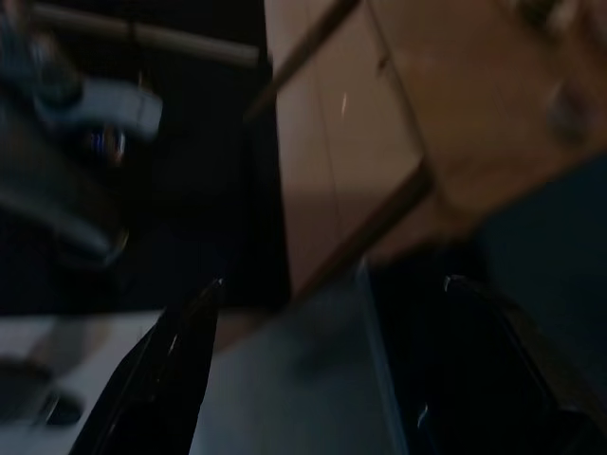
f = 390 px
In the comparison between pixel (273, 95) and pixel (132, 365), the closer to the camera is pixel (132, 365).
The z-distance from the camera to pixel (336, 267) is 722 millimetres.
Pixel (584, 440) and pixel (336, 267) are 660 millimetres apart.
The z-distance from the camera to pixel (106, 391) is 68 millimetres.
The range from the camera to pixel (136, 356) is 75 millimetres.
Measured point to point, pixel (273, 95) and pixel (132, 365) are 1059 millimetres apart.
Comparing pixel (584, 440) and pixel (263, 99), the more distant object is pixel (263, 99).
